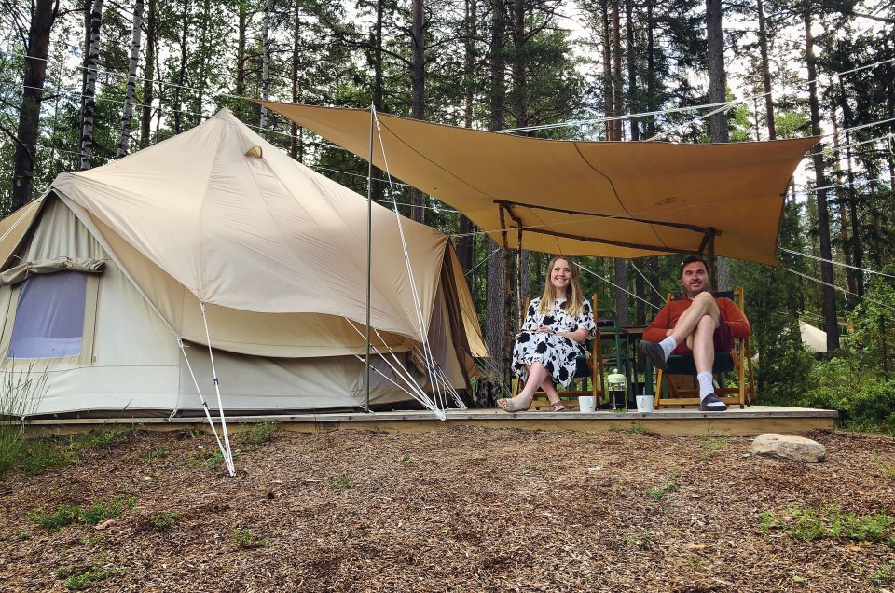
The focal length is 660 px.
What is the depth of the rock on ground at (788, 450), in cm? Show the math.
Endpoints: (752, 441), (825, 453)
True size ≈ 31.9 cm
Size in the image = √((825 - 752)² + (453 - 441)²) = 74 px
Depth = focal length · true size / size in the image = 660 · 31.9 / 74 = 284.5 cm
